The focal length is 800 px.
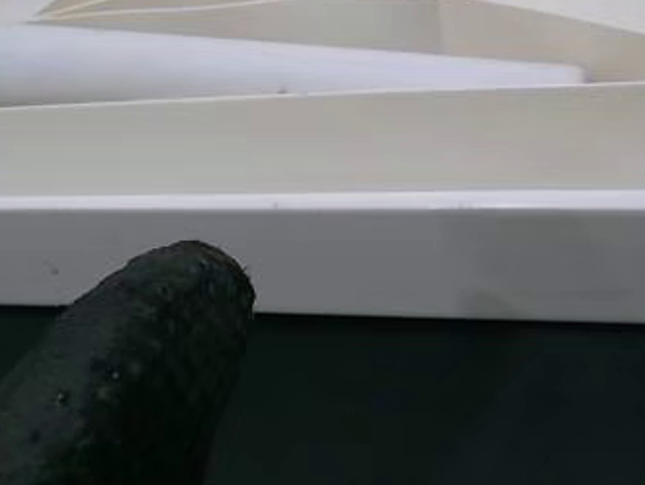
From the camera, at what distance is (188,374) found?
8.2 centimetres

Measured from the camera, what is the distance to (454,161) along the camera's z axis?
0.158 metres

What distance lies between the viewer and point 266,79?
20.3cm

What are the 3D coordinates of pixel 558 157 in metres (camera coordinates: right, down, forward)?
(0.047, -0.017, 0.153)

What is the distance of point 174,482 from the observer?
7.9 cm

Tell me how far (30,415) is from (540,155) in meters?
0.113

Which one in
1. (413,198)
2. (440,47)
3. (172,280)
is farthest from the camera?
(440,47)

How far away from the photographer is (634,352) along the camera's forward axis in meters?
0.151

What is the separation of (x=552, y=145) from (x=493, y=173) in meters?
0.013

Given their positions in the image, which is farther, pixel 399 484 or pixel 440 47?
pixel 440 47

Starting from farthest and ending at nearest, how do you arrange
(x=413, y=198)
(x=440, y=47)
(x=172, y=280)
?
1. (x=440, y=47)
2. (x=413, y=198)
3. (x=172, y=280)

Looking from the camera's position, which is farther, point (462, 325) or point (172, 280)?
point (462, 325)

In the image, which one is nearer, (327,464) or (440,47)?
(327,464)

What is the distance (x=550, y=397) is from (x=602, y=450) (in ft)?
0.047

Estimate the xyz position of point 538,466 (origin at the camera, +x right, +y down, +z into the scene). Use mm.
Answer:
(38, 40, 140)

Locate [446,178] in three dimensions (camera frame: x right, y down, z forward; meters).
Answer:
(0.025, -0.013, 0.159)

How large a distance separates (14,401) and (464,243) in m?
0.091

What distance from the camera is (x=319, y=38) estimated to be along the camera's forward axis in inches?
8.92

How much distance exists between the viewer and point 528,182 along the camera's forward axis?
0.511 ft

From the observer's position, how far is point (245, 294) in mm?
99

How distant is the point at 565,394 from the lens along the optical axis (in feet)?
0.488

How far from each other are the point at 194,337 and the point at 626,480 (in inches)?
3.42

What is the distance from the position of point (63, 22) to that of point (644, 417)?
20.1 cm
